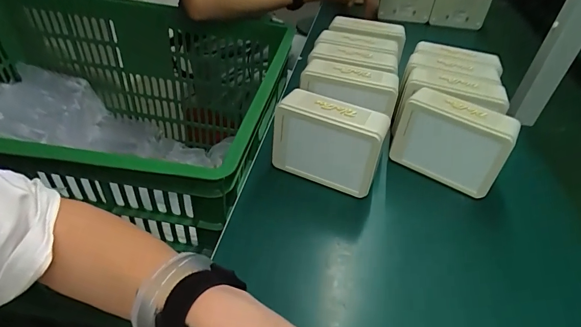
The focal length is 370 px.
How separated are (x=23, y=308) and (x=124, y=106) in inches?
19.68

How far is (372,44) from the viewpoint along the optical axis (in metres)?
0.584

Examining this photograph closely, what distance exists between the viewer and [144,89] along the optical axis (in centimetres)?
89.2

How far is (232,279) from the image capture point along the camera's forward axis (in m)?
0.260

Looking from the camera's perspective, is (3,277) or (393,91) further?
(393,91)

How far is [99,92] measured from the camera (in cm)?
92.2

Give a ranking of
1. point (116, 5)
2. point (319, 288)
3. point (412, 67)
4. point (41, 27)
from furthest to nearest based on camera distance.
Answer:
point (41, 27) > point (116, 5) > point (412, 67) > point (319, 288)

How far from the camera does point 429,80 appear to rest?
511 mm

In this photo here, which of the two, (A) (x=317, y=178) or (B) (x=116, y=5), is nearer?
(A) (x=317, y=178)

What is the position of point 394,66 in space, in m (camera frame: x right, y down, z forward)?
(0.155, -0.144, 0.545)

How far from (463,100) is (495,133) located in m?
0.069

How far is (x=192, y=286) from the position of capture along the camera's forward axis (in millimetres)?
253

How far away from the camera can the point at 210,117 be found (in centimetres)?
95.7

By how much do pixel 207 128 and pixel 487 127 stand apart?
2.166ft

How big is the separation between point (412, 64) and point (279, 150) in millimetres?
244

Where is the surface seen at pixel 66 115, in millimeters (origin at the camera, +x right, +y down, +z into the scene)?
(-484, -104, 796)

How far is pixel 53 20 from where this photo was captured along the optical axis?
81.8 centimetres

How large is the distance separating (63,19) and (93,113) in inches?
8.60

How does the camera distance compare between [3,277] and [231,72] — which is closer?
[3,277]

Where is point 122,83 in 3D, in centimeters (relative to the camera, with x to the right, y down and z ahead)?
(-40.9, -19.4, 89.5)

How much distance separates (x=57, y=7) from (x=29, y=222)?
72.5 cm

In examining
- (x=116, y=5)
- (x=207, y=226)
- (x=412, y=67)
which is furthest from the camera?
(x=116, y=5)

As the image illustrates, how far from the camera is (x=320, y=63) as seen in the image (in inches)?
21.46
